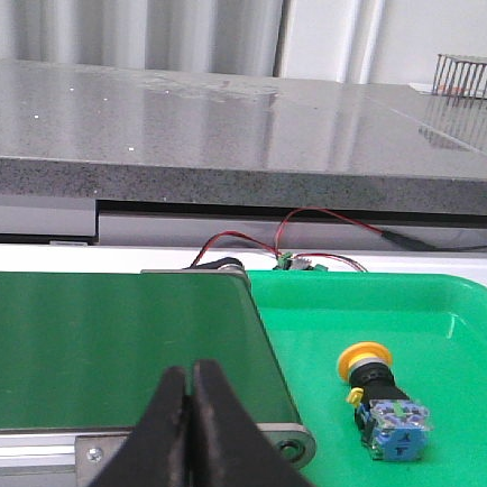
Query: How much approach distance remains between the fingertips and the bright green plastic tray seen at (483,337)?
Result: 31.0cm.
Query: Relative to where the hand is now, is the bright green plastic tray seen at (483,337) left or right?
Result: Right.
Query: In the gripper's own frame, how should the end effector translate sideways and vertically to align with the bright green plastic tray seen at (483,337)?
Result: 23.8cm to the right, 15.2cm down.
